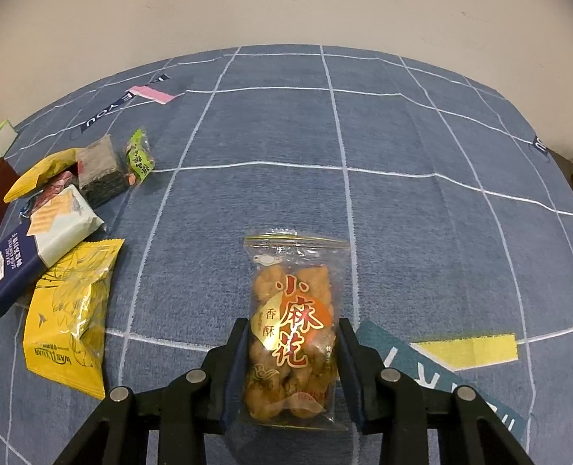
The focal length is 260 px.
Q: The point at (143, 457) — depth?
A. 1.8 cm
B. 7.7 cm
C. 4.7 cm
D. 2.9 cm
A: C. 4.7 cm
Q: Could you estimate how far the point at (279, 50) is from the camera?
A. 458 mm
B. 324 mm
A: B. 324 mm
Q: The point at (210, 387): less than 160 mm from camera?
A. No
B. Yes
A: B. Yes
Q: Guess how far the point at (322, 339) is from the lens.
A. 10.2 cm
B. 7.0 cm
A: A. 10.2 cm
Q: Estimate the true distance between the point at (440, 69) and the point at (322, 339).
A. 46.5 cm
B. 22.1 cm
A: A. 46.5 cm
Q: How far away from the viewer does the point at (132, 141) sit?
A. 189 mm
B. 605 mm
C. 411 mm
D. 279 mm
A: A. 189 mm
